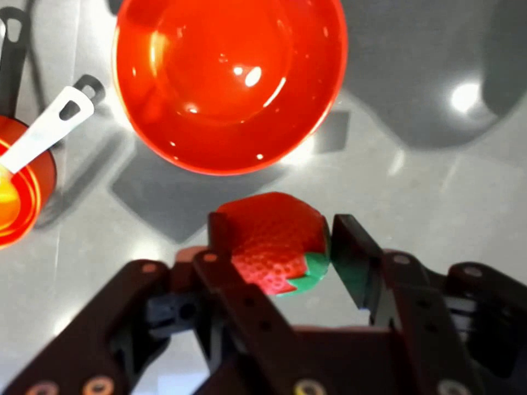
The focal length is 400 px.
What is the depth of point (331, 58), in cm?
25.2
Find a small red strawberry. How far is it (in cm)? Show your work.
Pixel: (279, 231)
Endpoints: (264, 193), (294, 293)
Span in pixels = sqrt((294 - 264)^2 + (293 - 193)^2) = 104 px
Actual span ≈ 4.2 cm
Depth = focal length * actual span / span in pixels = 400 * 4.2 / 104 = 16.2 cm
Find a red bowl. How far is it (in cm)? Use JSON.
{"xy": [228, 67], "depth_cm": 28.3}
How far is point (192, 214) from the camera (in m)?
0.335
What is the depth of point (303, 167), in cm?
32.5
